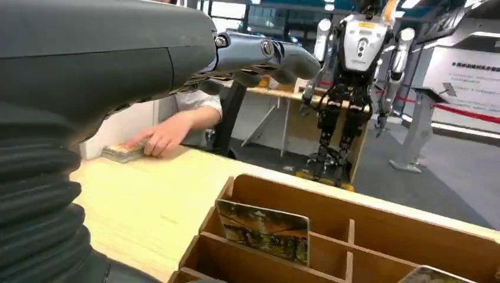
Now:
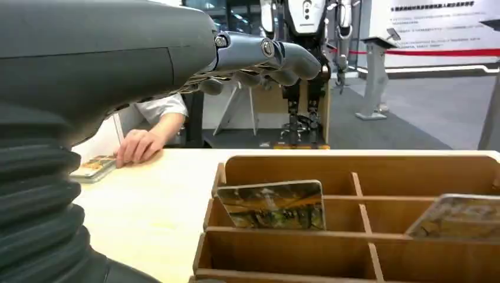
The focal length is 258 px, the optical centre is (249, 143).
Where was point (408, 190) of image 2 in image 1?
[403, 252]
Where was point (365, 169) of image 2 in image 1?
[364, 219]
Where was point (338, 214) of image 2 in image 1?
[324, 255]
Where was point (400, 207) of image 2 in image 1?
[387, 265]
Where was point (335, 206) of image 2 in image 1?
[323, 246]
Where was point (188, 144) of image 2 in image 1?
[214, 149]
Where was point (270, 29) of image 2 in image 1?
[321, 58]
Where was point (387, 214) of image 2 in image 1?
[373, 269]
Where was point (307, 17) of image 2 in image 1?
[360, 55]
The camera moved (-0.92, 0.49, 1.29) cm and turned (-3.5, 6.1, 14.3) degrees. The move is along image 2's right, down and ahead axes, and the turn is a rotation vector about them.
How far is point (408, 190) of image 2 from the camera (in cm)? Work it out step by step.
Same point in image 1: (403, 252)
Lens distortion: small
With the camera's turn undone = (403, 252) rotated by (3.5, -6.1, -14.3) degrees = (384, 194)
Shift in x = 384 − 408 = -24 px
Pixels from centre = 384 − 249 = 135 px
Depth = (focal length × move right − pixels from centre × move ahead) / shift = (258 × (-0.92) − 135 × 1.29) / (-24) = (-237.36 − 174.15) / (-24) = -411.51 / (-24) = 17.1 cm
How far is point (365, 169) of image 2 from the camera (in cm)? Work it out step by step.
Same point in image 1: (364, 219)
Lens distortion: small
With the camera's turn undone = (364, 219) rotated by (3.5, -6.1, -14.3) degrees = (344, 174)
Shift in x = 344 − 365 = -21 px
Pixels from centre = 344 − 249 = 95 px
Depth = (focal length × move right − pixels from centre × move ahead) / shift = (258 × (-0.92) − 95 × 1.29) / (-21) = (-237.36 − 122.55) / (-21) = -359.91 / (-21) = 17.1 cm
